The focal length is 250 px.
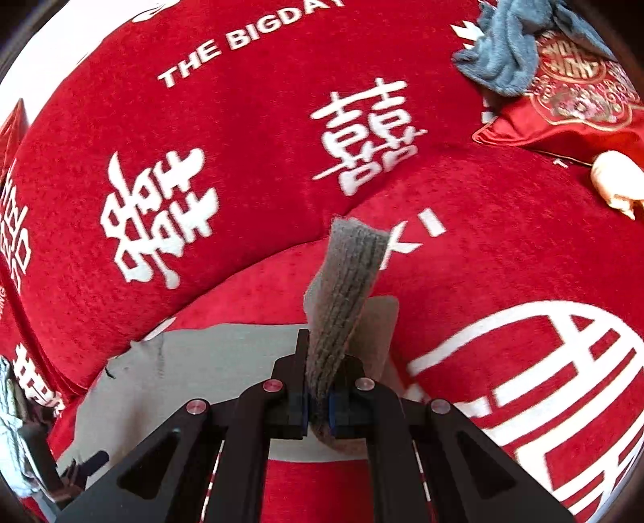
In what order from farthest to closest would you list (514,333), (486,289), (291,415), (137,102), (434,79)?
(434,79), (137,102), (486,289), (514,333), (291,415)

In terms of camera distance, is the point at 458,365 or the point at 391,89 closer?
the point at 458,365

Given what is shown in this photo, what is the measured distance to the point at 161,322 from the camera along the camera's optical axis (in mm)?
377

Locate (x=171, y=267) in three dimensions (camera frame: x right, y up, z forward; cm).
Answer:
(-20.3, 1.1, 30.6)

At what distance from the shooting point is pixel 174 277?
318mm

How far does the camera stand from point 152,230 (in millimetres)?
275

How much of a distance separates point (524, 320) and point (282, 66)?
15.63 inches

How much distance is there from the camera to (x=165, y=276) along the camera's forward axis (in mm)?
311

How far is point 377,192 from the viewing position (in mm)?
355

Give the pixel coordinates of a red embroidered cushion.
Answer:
[580,105]

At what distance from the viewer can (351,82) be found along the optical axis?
0.846ft

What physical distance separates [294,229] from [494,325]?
11.16 inches

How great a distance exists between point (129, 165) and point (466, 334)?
42.9cm

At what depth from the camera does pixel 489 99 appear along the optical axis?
29.0 centimetres

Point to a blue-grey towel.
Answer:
(507, 52)

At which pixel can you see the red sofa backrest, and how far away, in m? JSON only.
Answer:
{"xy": [242, 141], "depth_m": 0.276}

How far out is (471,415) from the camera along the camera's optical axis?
13.3 cm

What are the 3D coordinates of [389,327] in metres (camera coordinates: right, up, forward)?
(0.042, -0.030, 0.137)

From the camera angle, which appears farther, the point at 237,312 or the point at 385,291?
the point at 237,312

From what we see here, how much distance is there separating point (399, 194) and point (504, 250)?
0.182 m
